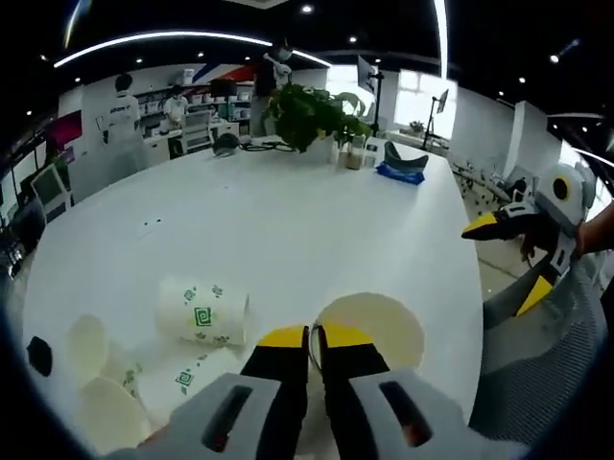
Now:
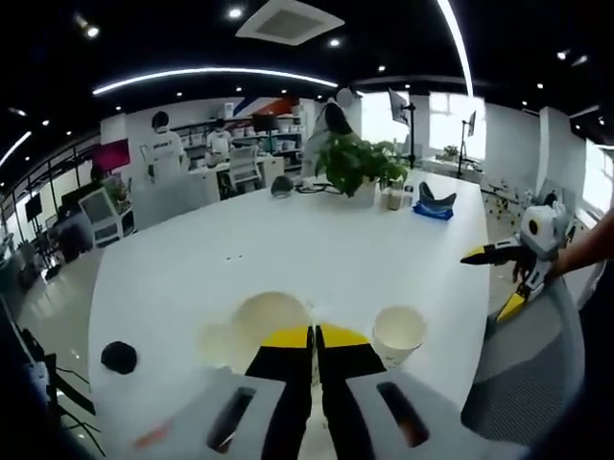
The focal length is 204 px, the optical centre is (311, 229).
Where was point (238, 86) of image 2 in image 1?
[200, 52]
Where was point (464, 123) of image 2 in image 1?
[434, 99]
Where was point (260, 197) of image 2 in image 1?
[201, 157]
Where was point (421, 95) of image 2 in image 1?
[391, 71]
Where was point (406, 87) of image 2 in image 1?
[376, 61]
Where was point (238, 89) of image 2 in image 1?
[200, 55]
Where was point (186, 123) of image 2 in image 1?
[144, 90]
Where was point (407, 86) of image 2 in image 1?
[377, 61]
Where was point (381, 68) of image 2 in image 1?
[352, 39]
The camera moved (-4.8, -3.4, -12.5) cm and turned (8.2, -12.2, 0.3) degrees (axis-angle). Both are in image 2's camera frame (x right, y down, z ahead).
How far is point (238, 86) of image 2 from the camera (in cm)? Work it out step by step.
Same point in image 1: (200, 52)
Lens distortion: too large to triangulate
Depth: about 405.0 cm
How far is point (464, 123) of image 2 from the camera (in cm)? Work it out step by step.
Same point in image 1: (434, 99)
Lens distortion: too large to triangulate
Depth: about 196.9 cm
